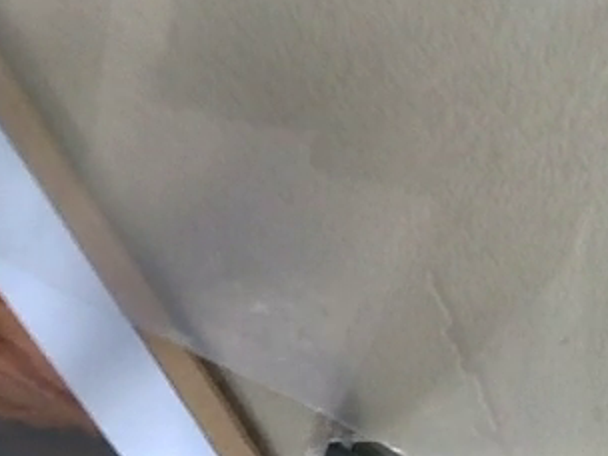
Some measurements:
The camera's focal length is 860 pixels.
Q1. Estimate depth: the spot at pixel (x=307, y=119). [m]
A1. The camera is 0.121 meters from the spot at pixel (x=307, y=119).

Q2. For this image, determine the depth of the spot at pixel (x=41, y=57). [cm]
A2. I'd say 11.4 centimeters.

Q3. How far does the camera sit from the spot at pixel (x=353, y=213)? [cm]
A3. 12.9 centimeters.

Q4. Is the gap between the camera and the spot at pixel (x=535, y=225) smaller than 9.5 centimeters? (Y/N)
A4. N

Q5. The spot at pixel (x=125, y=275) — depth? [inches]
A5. 5.2 inches from the camera.

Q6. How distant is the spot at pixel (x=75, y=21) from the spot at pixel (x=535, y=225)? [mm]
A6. It's about 71 millimeters.

